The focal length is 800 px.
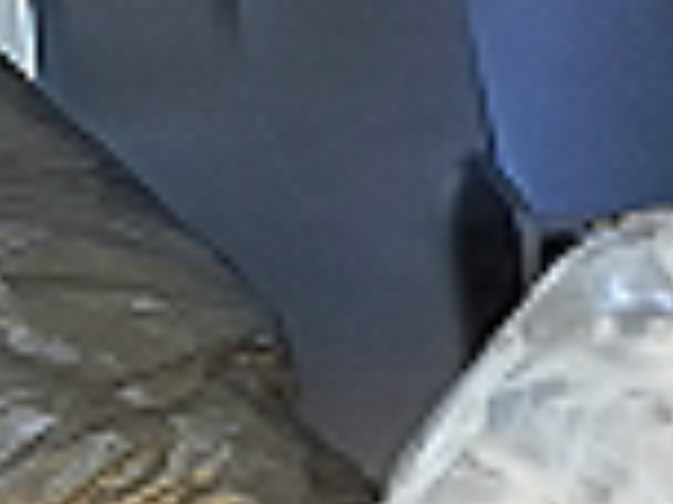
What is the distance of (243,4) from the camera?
441 mm

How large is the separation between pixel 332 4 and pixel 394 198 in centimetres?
11.3

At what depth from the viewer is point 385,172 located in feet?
1.413

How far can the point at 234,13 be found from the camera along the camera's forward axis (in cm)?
43.9

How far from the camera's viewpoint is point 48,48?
422mm

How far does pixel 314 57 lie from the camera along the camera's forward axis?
1.445 feet

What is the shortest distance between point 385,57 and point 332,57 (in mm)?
29

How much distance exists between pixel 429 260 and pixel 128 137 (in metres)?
0.163

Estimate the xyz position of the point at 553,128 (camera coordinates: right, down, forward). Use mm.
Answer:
(133, -76, 483)

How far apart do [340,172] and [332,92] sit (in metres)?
0.044

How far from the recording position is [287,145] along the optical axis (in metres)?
0.429

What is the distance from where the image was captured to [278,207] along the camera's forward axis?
42.1cm

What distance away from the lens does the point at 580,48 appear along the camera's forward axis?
50.0 centimetres

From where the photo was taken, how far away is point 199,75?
430mm

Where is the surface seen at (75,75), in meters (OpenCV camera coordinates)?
(-0.127, -0.087, 0.421)

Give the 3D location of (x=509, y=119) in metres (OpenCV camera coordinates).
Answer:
(0.104, -0.080, 0.479)

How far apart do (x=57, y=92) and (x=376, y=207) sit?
16.6 centimetres
